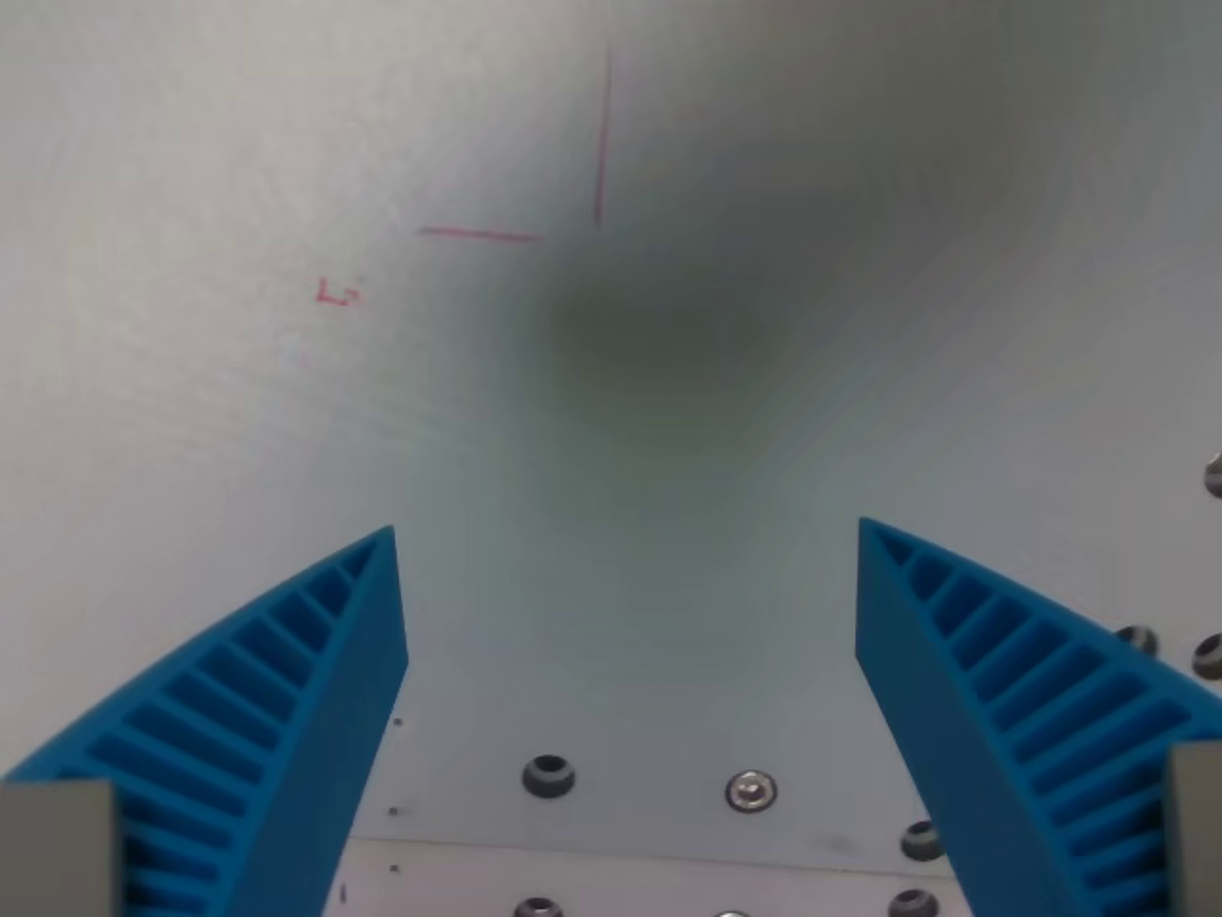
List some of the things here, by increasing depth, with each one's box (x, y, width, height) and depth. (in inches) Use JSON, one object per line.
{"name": "metal screw", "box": [1115, 625, 44, 32], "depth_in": 15.1}
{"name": "metal screw", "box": [521, 755, 56, 44], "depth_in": 15.7}
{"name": "metal screw", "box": [726, 770, 51, 44], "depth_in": 15.8}
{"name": "metal screw", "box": [899, 820, 46, 42], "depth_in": 16.1}

